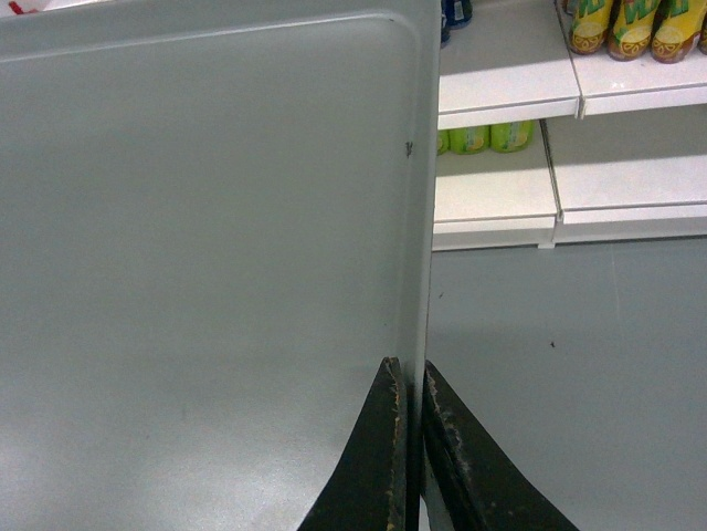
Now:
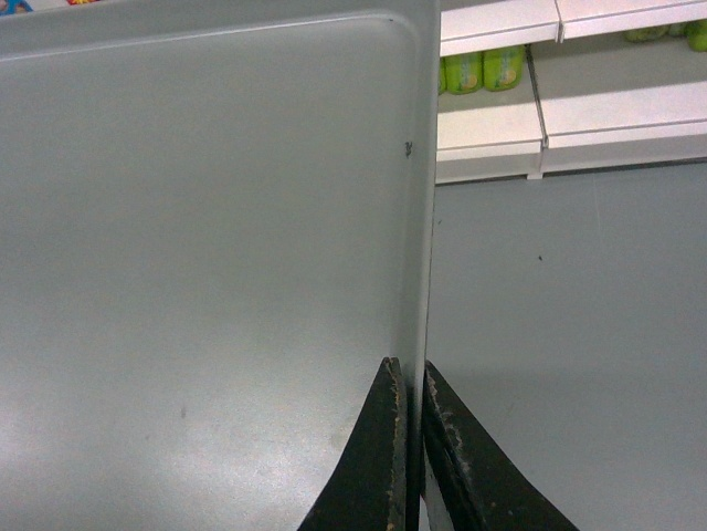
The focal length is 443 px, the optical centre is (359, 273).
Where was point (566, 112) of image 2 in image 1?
[583, 187]
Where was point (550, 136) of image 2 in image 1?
[565, 211]
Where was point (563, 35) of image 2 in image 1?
[584, 111]
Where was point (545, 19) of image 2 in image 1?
[564, 93]
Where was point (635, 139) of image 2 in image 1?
[662, 218]
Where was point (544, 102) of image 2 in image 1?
[558, 169]
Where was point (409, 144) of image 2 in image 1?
moved
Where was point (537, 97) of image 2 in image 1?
[550, 162]
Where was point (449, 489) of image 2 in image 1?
on the gripper
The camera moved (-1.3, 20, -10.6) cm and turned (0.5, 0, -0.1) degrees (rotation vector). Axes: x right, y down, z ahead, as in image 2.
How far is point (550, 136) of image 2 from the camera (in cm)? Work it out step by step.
In image 1: (565, 211)
Lens distortion: small
With the camera's turn undone = (565, 211) rotated by (-0.5, 0, 0.1) degrees = (565, 215)
Shift in y = 215 - 136 = 79 px
Pixels from centre = 215 - 273 = -58 px
Depth = (focal length * move down - pixels from centre * move ahead) / shift = (443 * 20 - (-58) * (-10.6)) / 79 = (8860 - 614.8) / 79 = 8245.2 / 79 = 104.4 cm
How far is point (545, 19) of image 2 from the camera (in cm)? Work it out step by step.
In image 1: (564, 93)
Lens distortion: small
With the camera's turn undone = (564, 93) rotated by (-0.5, 0, 0.1) degrees = (564, 98)
Shift in y = 98 - 19 = 79 px
Pixels from centre = 98 - 273 = -175 px
Depth = (focal length * move down - pixels from centre * move ahead) / shift = (443 * 20 - (-175) * (-10.6)) / 79 = (8860 - 1855) / 79 = 7005 / 79 = 88.7 cm
